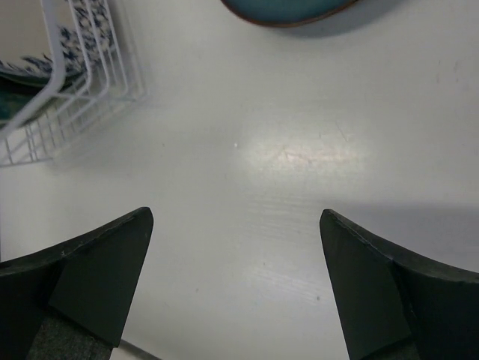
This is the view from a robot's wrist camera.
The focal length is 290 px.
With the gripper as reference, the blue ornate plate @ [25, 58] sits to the left.
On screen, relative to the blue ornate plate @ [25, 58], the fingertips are lower.
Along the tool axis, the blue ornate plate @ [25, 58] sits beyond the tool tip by 21.1 cm.
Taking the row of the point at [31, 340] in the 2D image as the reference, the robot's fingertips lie above it.
